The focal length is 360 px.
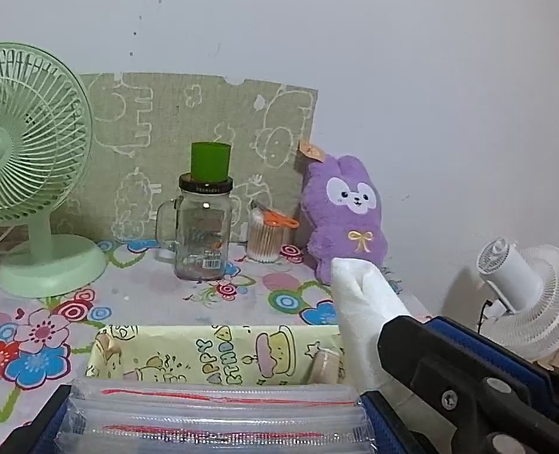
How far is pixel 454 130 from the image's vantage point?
68.1 cm

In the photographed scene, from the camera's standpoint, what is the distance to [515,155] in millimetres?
750

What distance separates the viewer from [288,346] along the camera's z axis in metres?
0.262

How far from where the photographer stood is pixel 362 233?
547mm

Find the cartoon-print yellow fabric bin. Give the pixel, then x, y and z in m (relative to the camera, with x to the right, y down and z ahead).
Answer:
(214, 350), at (-0.046, 0.088, 0.246)

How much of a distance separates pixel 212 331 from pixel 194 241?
0.783 feet

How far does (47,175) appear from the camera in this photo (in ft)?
1.058

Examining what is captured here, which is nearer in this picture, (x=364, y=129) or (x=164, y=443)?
(x=164, y=443)

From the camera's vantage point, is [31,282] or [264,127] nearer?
[31,282]

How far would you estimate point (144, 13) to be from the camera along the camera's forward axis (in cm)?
46.4

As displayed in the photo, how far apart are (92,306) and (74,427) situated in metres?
0.370

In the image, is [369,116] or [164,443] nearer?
[164,443]

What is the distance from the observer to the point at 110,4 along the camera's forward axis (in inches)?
17.39

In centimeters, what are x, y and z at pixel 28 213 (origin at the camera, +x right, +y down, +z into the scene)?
(-28.2, -2.7, 34.3)

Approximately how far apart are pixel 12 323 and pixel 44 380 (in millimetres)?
113

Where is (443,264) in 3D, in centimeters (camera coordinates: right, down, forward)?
(39.5, 7.5, 80.1)

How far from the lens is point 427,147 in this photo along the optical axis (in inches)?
26.70

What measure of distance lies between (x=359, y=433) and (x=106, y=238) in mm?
585
